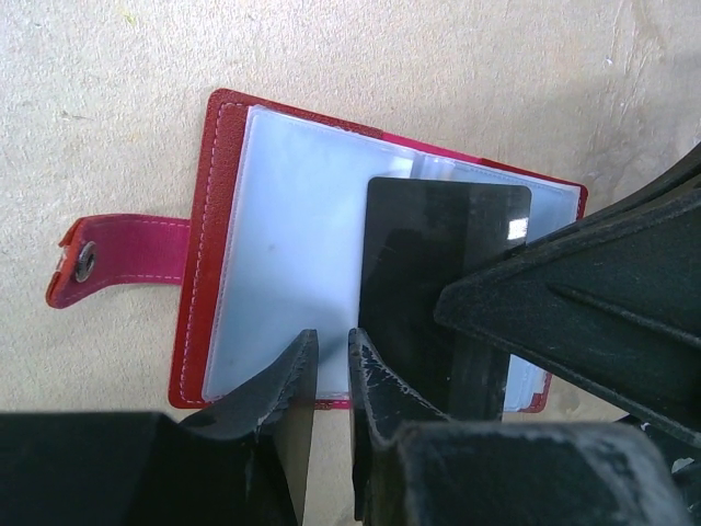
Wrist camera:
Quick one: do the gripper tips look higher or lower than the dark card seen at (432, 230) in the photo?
lower

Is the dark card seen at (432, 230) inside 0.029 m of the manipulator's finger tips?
nope

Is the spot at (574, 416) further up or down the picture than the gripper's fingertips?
down

